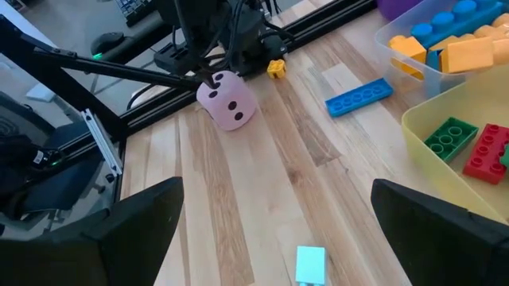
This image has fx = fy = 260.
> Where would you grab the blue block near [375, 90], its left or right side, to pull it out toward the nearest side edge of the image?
right
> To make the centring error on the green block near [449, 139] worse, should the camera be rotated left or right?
left
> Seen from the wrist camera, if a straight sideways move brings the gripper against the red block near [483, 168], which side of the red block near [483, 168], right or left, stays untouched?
right
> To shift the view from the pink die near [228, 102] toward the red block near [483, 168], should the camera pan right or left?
right
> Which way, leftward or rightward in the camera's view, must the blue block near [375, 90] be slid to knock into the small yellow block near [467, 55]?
rightward
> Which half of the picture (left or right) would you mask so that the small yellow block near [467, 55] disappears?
right
